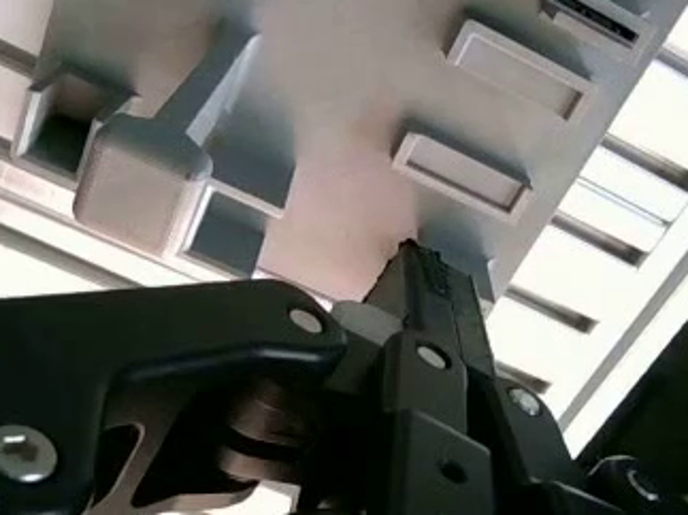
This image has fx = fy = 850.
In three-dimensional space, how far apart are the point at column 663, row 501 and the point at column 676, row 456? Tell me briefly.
Straight line: 143.1 cm.
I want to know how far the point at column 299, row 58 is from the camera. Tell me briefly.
Maybe 34.1 cm.
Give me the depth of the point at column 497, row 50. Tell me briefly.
Estimated at 32.5 cm.
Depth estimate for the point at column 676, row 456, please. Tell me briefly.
141.2 cm.
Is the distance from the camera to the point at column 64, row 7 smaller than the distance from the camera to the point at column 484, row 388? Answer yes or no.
No.
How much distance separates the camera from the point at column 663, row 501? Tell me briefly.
Roughly 11.8 cm from the viewpoint.
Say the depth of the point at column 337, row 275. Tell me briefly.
It's 38.3 cm away.
